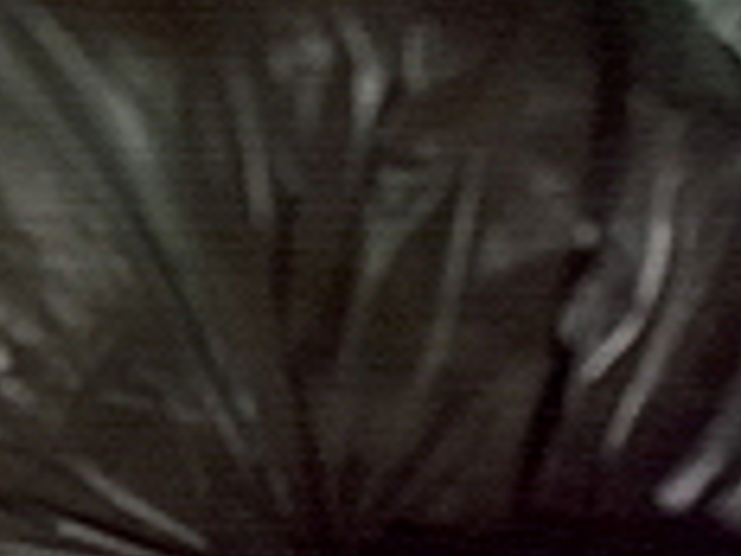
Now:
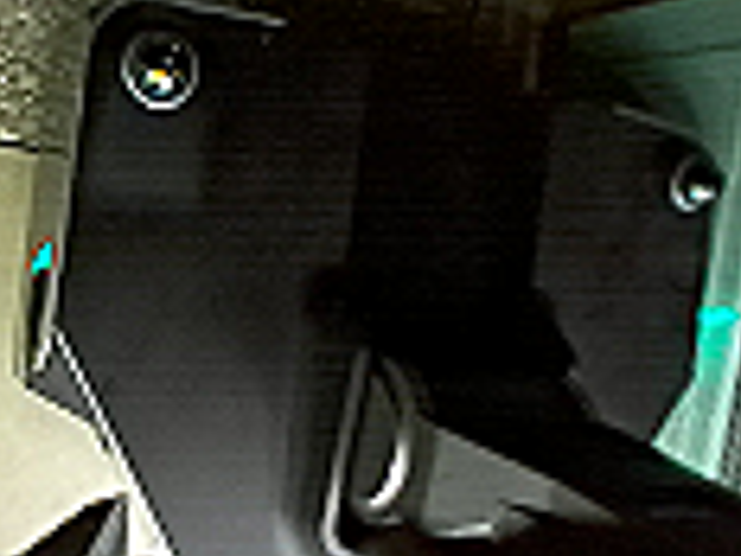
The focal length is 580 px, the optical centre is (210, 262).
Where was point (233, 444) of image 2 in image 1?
out of view
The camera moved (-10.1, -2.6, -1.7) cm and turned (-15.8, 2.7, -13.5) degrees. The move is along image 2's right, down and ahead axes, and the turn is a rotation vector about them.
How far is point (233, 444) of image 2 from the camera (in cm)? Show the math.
Same point in image 1: out of view, so can't triangulate
Depth ≈ 44.0 cm
